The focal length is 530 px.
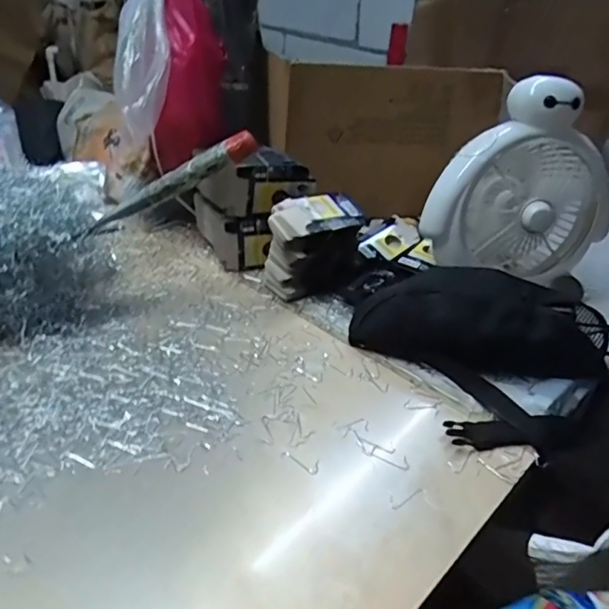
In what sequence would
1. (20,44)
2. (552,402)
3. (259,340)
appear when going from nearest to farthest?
(552,402) < (259,340) < (20,44)

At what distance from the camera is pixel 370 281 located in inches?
29.75

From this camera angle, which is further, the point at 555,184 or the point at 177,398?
the point at 555,184

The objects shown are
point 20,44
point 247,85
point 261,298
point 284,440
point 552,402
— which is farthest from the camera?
point 20,44

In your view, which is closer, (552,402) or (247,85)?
(552,402)

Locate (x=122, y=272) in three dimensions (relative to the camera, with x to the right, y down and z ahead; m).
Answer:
(-0.249, -0.043, 0.718)

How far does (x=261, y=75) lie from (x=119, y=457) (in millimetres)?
576

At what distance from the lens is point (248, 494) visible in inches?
17.24

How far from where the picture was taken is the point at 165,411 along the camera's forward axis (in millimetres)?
507

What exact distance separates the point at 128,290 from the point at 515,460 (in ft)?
1.626

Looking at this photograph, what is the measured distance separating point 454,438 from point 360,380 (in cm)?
11.4

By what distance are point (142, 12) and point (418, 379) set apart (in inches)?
22.27

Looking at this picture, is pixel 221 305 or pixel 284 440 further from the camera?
pixel 221 305

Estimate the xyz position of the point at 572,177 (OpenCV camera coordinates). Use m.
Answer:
(0.361, -0.171, 0.708)

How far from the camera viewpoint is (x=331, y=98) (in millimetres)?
830

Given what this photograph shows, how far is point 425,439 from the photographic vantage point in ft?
1.643

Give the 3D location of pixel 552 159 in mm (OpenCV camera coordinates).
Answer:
(326, -191, 693)

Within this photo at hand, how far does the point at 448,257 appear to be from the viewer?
0.687m

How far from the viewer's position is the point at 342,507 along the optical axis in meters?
0.434

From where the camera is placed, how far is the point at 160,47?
669 mm

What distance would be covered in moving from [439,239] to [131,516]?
1.610ft

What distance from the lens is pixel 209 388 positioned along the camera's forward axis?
54.1 centimetres

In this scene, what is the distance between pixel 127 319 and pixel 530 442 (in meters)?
0.463
